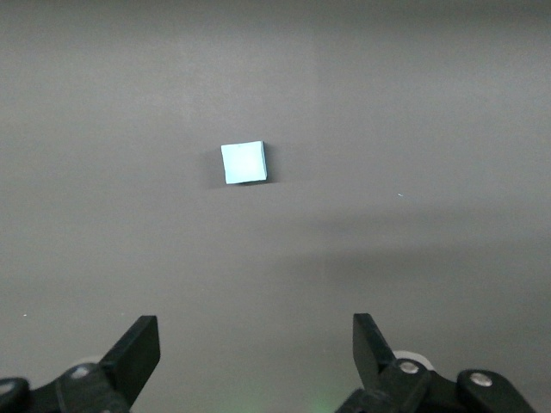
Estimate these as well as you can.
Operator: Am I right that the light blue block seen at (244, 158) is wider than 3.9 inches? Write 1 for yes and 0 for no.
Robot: 0
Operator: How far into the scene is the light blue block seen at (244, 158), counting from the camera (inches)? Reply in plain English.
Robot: The light blue block seen at (244, 158) sits about 20 inches away.
